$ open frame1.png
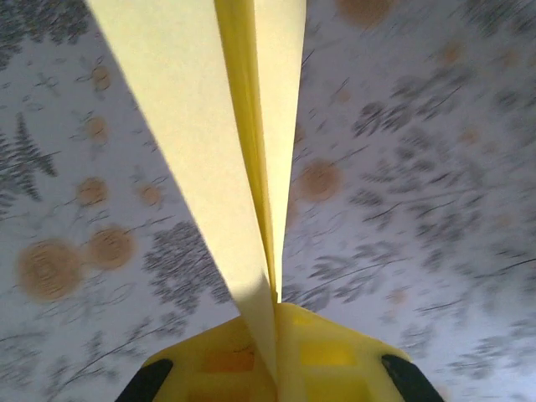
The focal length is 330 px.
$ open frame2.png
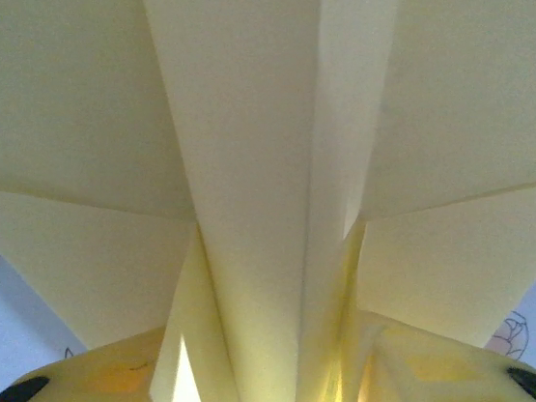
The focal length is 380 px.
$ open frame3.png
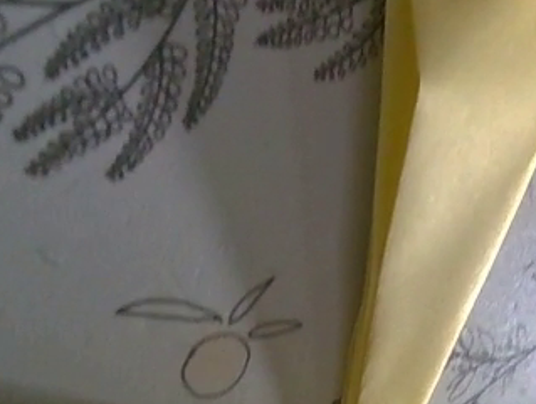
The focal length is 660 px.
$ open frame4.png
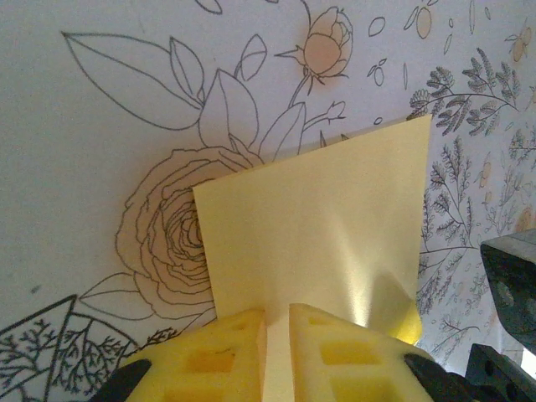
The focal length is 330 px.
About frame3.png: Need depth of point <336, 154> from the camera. 0.080 m
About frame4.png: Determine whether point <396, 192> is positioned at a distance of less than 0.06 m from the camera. No
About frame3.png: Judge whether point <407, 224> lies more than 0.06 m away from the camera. Yes
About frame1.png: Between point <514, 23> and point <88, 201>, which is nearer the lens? Point <88, 201>
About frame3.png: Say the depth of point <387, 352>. 0.088 m
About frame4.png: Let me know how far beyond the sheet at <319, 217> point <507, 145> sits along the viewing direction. 0.084 m
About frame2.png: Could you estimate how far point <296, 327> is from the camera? 0.085 m
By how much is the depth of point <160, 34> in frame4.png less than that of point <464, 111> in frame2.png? 0.025 m
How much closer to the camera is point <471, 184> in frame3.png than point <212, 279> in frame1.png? 0.129 m
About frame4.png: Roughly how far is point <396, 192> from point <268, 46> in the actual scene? 0.074 m
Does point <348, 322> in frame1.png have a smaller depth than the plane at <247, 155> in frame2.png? No
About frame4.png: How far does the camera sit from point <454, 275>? 0.178 m
